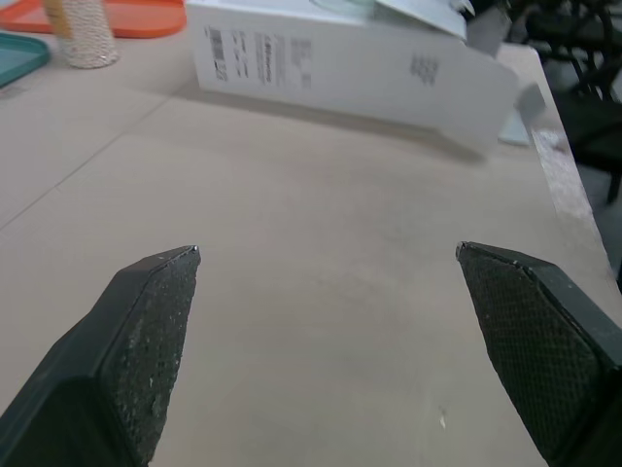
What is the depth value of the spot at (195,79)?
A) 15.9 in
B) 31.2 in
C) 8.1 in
A
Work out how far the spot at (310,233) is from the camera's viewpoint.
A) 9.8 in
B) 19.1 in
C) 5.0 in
A
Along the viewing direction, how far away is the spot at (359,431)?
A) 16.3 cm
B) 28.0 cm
A
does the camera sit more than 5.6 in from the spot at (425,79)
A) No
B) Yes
B
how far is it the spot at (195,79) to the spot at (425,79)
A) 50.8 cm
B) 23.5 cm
B
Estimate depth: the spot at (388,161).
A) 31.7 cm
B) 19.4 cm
A
